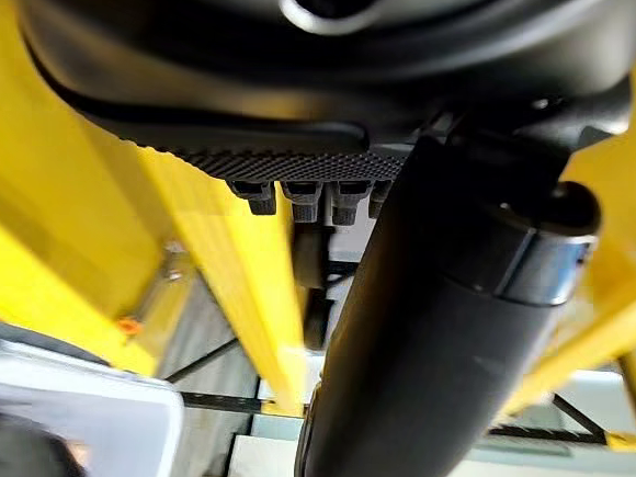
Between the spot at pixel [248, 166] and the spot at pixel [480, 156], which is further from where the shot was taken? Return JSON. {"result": "spot at pixel [248, 166]"}
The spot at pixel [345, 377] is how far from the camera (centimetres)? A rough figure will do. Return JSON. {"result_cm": 8}
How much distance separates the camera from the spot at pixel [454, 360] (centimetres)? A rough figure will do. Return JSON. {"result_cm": 7}
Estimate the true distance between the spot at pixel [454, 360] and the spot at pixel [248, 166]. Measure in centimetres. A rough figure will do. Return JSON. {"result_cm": 7}
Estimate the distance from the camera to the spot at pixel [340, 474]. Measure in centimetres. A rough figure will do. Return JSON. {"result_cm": 8}
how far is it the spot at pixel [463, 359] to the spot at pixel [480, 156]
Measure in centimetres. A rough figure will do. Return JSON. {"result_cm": 4}
